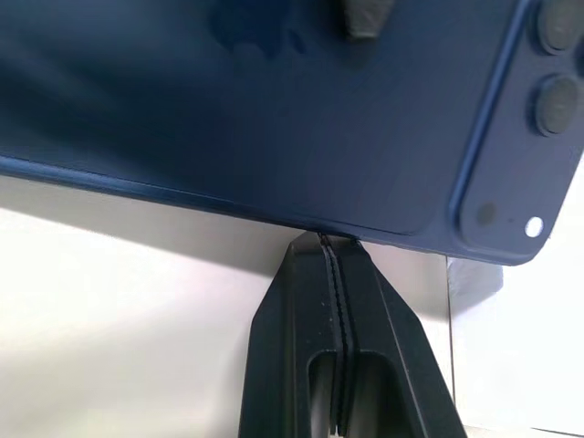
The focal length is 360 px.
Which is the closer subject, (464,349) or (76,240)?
(76,240)

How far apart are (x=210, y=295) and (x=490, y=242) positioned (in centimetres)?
7.3

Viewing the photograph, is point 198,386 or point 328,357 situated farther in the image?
point 198,386

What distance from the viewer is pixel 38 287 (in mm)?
75

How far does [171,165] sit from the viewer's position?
6.6 cm

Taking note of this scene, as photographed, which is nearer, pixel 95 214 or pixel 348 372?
pixel 348 372

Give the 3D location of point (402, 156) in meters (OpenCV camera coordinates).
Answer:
(0.026, -0.014, 0.082)

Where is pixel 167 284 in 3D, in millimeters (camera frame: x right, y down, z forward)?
(-29, 16, 86)

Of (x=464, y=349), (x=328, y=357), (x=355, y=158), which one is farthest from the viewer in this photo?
(x=464, y=349)

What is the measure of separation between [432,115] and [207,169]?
2.05 inches

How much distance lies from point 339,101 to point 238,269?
4.7cm

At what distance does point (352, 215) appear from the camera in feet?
0.265

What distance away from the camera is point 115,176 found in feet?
0.212

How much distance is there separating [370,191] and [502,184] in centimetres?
3.7

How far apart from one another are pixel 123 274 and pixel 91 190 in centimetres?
2.4

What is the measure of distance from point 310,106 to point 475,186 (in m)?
0.047

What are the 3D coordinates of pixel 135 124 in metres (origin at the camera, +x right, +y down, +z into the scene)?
(-0.027, -0.017, 0.064)

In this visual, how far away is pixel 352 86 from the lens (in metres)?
0.073

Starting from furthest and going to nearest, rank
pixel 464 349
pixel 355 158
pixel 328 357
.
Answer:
pixel 464 349
pixel 355 158
pixel 328 357

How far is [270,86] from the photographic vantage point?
6.9cm

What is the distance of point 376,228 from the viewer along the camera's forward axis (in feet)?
0.276

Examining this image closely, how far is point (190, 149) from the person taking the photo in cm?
6.7

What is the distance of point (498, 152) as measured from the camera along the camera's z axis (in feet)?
0.289
